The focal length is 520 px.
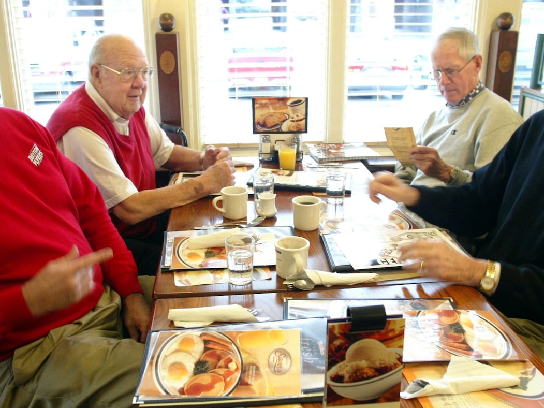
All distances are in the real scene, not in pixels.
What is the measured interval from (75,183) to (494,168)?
56.5 inches

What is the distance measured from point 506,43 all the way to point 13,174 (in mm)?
3031

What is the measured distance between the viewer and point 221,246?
4.86 ft

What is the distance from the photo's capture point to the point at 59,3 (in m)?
3.15

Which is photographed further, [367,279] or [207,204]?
[207,204]

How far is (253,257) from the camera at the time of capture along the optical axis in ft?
4.50

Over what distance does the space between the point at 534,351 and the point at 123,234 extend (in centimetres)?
153

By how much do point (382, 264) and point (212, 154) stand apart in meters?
1.37

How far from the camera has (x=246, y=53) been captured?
11.0ft

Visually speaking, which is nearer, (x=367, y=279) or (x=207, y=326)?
(x=207, y=326)

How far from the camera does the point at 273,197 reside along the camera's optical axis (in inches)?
68.9

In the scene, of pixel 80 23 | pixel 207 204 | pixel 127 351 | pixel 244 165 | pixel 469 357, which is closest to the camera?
pixel 469 357

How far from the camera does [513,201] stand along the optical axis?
66.5 inches

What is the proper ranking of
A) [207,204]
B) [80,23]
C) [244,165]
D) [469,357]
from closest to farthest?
[469,357], [207,204], [244,165], [80,23]

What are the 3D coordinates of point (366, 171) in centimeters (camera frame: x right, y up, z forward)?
(43, 15, 236)

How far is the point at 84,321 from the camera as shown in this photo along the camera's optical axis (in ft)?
4.70

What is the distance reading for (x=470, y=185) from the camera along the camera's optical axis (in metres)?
1.89

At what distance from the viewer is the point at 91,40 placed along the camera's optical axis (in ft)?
10.6

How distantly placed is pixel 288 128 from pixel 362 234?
1132mm

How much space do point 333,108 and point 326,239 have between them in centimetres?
211

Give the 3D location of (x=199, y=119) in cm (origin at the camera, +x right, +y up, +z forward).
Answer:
(-48, 56, 344)

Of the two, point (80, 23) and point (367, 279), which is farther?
point (80, 23)

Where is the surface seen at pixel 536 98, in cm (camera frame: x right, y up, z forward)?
(152, 61, 302)
